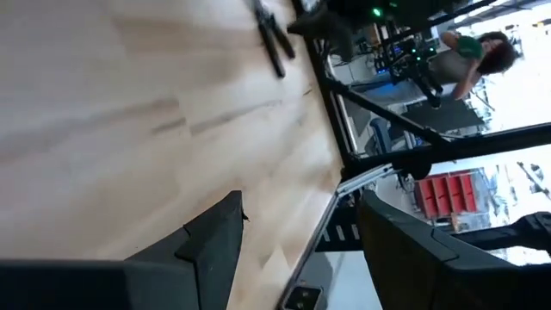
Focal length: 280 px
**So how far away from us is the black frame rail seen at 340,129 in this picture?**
69.0 centimeters

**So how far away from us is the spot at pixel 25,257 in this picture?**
15.3 centimeters

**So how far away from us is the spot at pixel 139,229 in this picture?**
21.4 centimeters

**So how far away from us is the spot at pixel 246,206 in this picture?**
33.5 centimeters

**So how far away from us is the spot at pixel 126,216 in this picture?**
20.7 centimeters

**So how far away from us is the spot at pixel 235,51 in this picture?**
38.4 centimeters

